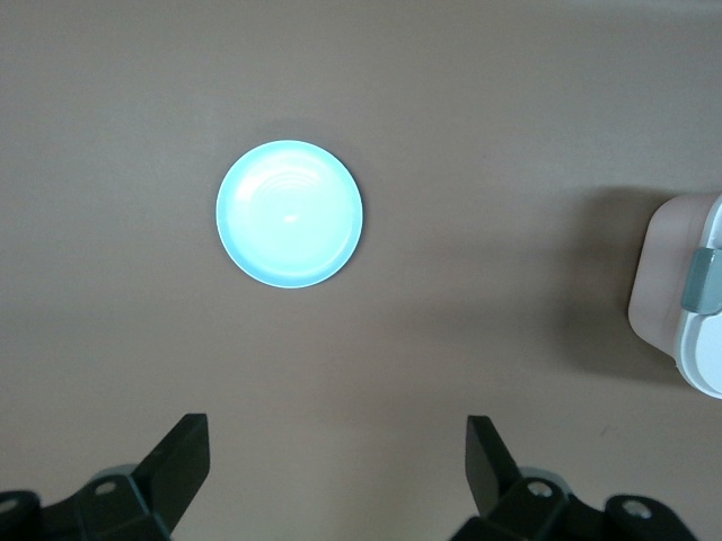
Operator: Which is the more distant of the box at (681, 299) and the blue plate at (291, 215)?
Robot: The blue plate.
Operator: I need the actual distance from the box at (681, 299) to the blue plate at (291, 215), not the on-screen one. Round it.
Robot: ~45 centimetres.
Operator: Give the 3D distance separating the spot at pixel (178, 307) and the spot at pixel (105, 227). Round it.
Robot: ~14 centimetres.
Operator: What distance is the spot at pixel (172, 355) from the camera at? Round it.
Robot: ~60 centimetres.
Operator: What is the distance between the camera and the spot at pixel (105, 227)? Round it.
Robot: ~58 centimetres.
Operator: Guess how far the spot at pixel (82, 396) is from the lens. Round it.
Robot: ~61 centimetres.
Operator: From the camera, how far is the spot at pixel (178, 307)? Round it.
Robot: ~59 centimetres.
